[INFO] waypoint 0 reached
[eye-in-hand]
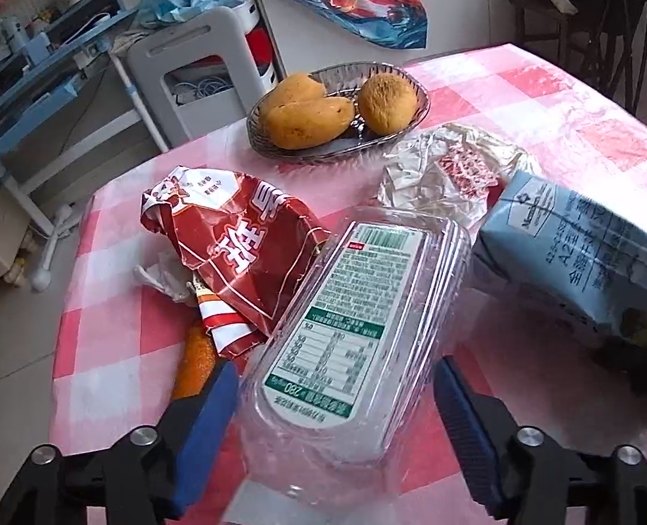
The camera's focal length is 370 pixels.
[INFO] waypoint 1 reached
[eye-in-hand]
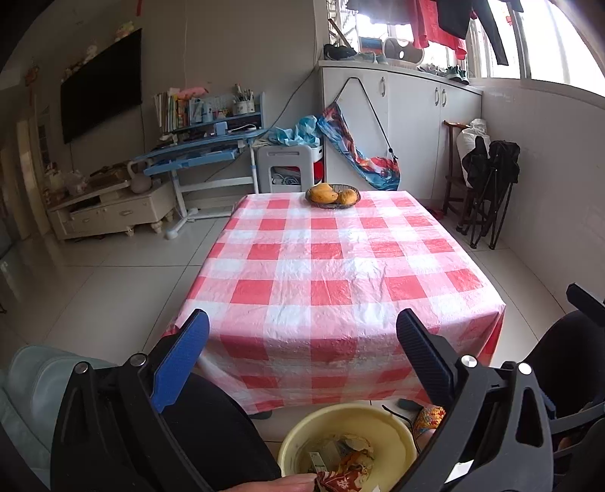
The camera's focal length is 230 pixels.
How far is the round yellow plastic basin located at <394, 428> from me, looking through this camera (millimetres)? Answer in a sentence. I'd estimate 285 mm.
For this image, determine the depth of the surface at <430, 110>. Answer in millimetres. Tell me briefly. Maybe 1154 mm.
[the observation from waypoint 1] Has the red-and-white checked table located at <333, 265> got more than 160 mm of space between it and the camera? Yes.
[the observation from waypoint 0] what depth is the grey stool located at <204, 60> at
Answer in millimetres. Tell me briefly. 879 mm, roughly.
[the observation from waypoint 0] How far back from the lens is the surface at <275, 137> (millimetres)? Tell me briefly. Around 260 mm.
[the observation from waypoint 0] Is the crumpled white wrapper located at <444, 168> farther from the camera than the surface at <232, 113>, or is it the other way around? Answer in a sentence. The surface at <232, 113> lies farther out.
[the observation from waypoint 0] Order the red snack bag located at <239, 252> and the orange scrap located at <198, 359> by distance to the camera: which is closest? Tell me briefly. The orange scrap.
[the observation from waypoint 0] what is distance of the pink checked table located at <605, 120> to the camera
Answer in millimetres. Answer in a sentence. I'd say 224 mm.
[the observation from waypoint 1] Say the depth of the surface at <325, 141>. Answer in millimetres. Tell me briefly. About 1293 mm from the camera.
